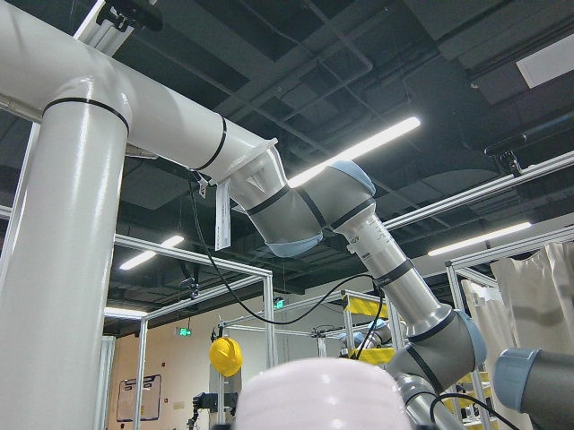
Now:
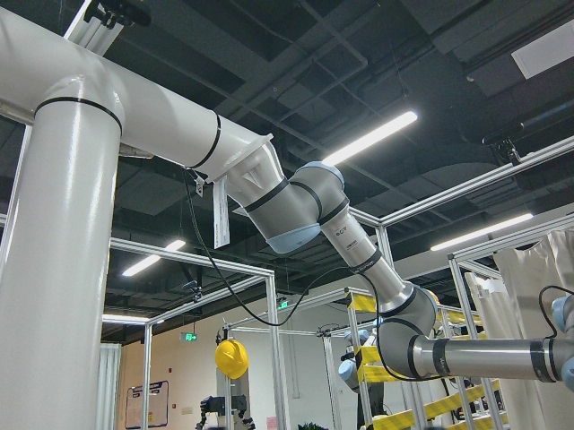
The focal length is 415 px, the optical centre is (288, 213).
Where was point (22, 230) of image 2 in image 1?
[28, 229]
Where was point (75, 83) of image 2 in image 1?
[85, 84]
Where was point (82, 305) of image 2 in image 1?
[85, 305]
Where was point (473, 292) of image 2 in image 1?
[469, 300]
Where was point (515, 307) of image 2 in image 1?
[510, 317]
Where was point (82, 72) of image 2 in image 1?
[92, 73]
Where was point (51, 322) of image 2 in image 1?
[54, 322]
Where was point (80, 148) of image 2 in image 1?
[87, 149]
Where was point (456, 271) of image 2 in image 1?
[453, 278]
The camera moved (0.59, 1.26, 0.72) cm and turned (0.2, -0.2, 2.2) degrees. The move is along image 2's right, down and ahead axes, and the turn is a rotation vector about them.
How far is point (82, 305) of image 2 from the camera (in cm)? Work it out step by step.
Match in image 1: (85, 305)
Lens distortion: small
Without the rotation = (85, 305) rotated by (-0.2, 0.2, -2.2) degrees = (90, 314)
Disparity in y = 314 − 305 = 9 px, too small to triangulate
Depth ≈ 51.0 cm
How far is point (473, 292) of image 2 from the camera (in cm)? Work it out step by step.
Match in image 1: (469, 300)
Lens distortion: small
Without the rotation = (469, 300) rotated by (-0.2, 0.2, -2.2) degrees = (474, 295)
Disparity in y = 295 − 292 = 3 px, too small to triangulate
Depth ≈ 215.0 cm
